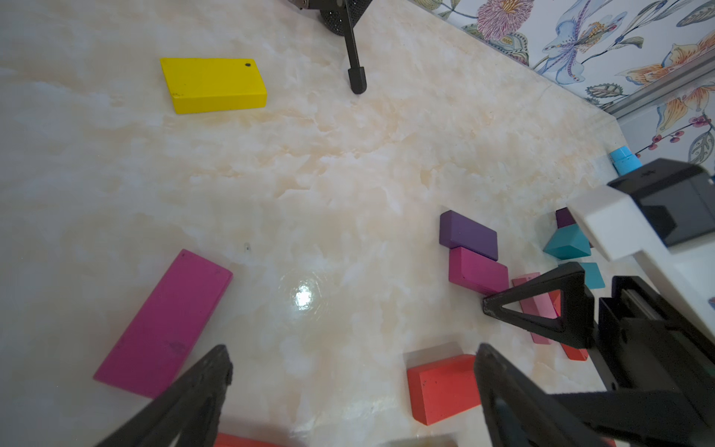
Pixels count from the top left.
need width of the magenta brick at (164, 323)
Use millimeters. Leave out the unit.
30
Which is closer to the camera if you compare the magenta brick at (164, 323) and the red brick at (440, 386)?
magenta brick
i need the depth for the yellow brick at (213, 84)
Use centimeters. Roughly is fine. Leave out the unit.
17
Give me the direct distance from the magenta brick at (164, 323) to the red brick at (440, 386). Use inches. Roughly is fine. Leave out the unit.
7
